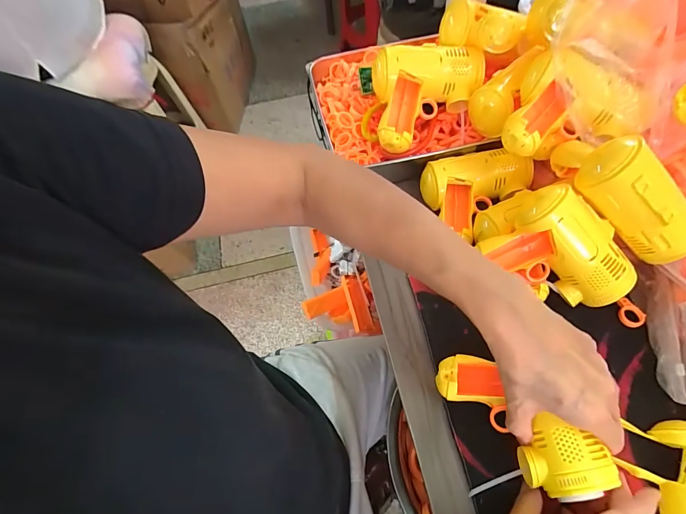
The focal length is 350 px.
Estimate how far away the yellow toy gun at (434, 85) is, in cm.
42.5
